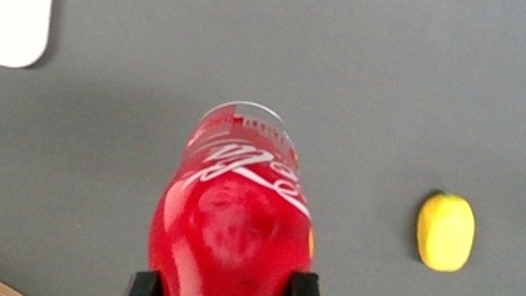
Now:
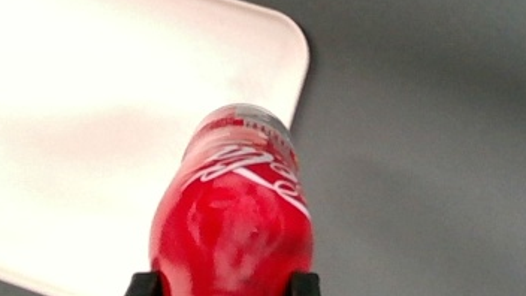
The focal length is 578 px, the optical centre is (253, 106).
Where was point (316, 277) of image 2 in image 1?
on the gripper
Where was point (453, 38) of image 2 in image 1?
out of view
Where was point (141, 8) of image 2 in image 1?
out of view
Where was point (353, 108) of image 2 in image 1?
out of view
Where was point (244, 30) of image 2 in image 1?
out of view
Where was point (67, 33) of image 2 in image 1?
out of view
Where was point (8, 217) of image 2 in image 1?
out of view
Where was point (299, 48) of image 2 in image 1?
out of view
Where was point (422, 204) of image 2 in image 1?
out of view
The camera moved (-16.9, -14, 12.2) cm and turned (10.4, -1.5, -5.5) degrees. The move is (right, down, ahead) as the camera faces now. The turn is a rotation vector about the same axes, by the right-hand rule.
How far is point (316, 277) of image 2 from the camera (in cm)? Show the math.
In image 1: it moves with the camera, so can't triangulate
Depth by eye ≈ 14.3 cm
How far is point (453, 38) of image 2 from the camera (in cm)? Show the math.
In image 1: out of view, so can't triangulate
Depth by eye ≈ 43.5 cm
